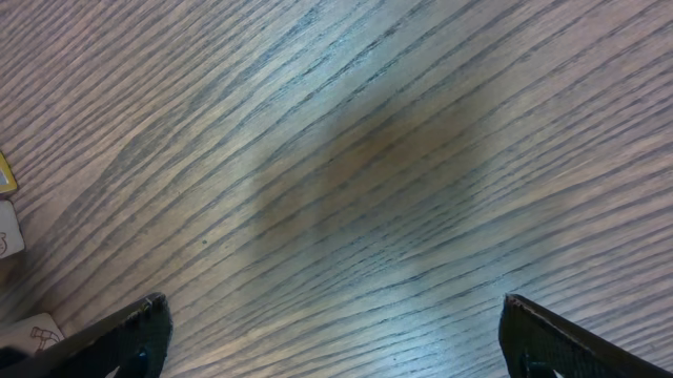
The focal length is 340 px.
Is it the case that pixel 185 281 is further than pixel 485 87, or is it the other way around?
pixel 185 281

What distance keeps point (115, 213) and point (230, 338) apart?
0.09m

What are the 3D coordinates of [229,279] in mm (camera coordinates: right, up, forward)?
(-55, -49, 181)

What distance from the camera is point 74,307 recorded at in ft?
0.65

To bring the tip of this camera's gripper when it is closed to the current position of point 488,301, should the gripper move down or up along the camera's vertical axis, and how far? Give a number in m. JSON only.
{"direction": "down", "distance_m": 0.021}

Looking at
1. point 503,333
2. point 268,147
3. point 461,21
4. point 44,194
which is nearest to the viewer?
point 503,333

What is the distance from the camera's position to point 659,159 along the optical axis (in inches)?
5.62

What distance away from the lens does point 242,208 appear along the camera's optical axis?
0.558 feet

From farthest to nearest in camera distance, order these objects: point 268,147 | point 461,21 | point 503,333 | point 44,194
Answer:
point 44,194, point 268,147, point 461,21, point 503,333

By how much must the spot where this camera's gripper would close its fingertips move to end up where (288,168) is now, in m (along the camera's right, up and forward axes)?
(-0.021, 0.044, 0.068)

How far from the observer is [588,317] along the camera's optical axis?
16.3cm

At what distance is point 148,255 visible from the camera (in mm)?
183

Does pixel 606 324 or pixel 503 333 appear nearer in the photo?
pixel 503 333

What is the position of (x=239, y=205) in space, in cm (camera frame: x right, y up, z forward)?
(-4.7, -0.9, 17.0)

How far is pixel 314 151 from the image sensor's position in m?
0.16

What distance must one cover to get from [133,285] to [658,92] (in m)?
0.27

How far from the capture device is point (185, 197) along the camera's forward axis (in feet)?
0.56

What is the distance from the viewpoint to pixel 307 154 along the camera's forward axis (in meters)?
0.16

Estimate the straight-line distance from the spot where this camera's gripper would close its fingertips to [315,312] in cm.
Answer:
9.1

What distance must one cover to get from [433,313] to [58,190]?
8.15 inches

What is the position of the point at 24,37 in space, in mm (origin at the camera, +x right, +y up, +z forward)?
(-148, 72, 162)

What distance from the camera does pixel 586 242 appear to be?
0.506 ft

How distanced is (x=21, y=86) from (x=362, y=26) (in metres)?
0.17

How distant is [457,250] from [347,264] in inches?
2.11

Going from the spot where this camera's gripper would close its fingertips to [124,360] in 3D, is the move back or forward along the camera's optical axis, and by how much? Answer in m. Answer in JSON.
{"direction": "back", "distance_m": 0.019}

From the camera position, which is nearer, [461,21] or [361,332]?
[461,21]
